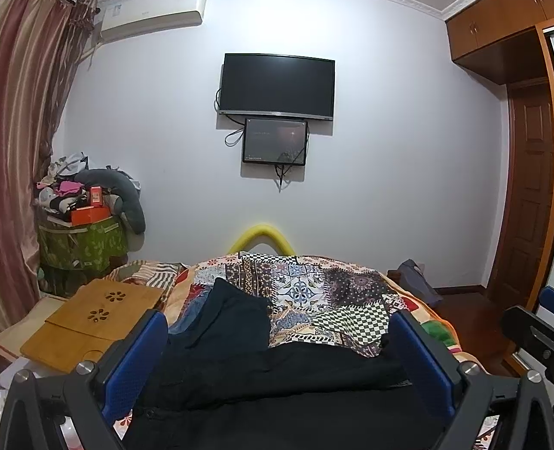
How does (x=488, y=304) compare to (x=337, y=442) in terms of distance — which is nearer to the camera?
(x=337, y=442)

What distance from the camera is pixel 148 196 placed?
5.533 feet

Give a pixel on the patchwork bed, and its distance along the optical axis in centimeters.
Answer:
[319, 291], 91.3 centimeters

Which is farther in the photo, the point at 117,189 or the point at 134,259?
the point at 134,259

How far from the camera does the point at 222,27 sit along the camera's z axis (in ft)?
4.759

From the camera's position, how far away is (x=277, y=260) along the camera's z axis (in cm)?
104.9

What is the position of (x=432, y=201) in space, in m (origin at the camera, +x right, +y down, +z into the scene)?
(1.194, -0.193, 1.774)

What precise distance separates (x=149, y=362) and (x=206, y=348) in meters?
0.538

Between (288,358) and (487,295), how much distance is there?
242.1cm

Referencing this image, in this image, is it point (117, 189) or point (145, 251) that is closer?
point (117, 189)

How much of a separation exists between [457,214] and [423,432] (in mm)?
2037

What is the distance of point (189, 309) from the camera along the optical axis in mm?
682

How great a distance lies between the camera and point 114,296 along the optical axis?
2.577ft

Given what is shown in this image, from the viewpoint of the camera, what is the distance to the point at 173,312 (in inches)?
28.55

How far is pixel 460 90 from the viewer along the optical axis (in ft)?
5.166

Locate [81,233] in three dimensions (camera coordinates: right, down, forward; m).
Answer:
(-1.153, 0.037, 1.249)

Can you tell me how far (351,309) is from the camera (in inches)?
31.95

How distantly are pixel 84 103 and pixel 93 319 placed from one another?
1794 mm
